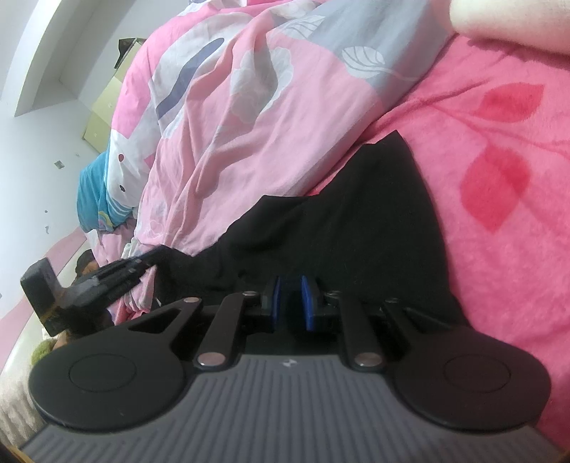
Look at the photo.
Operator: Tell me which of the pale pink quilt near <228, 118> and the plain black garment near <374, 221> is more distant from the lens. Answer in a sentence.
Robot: The pale pink quilt is the more distant one.
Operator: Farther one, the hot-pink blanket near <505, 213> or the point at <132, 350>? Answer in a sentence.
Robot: It's the hot-pink blanket near <505, 213>.
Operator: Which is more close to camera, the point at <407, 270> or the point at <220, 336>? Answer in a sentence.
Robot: The point at <220, 336> is nearer.
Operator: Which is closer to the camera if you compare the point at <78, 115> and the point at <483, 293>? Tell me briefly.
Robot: Looks like the point at <483, 293>.
